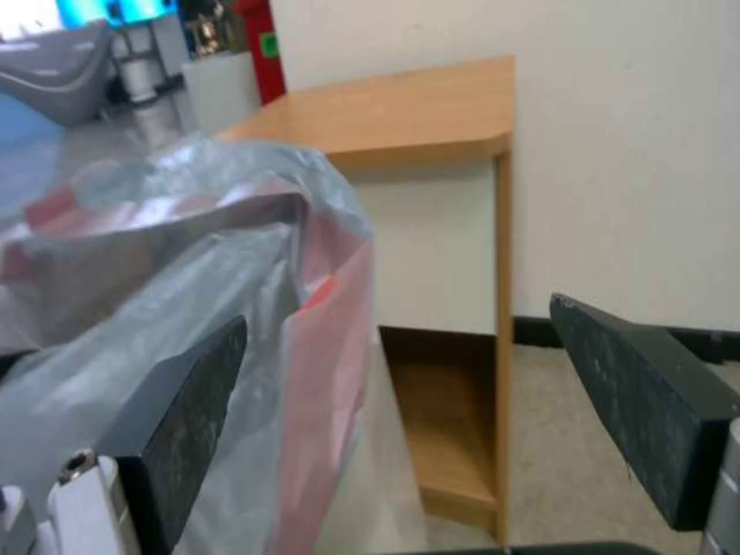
**Question:** pixel 387,301 further than 90 cm from cam
Yes or no?
**Answer:** no

**Question:** Could you estimate how far pixel 597,101 is from the camera?
**Answer:** 60.8 cm

**Question:** Guess how far pixel 681,361 is from the lens.
**Answer:** 8.4 cm

**Question:** Is pixel 628,61 more than 40 cm from where the picture was taken? Yes or no?
**Answer:** yes

**Question:** Report the depth value at pixel 611,92.
**Answer:** 59.8 cm

